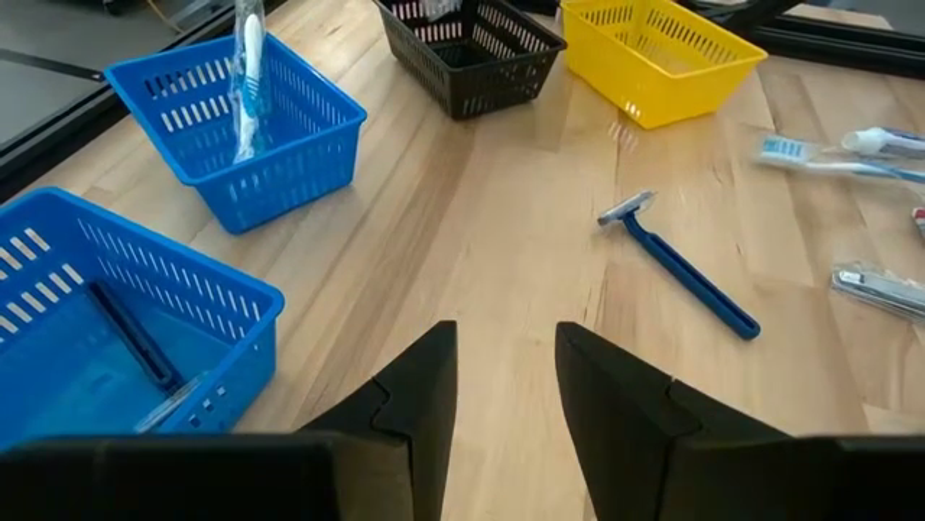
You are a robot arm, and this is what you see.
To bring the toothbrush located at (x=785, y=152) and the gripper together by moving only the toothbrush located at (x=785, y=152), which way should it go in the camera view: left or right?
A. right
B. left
B

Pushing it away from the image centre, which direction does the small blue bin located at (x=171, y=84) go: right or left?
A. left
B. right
A

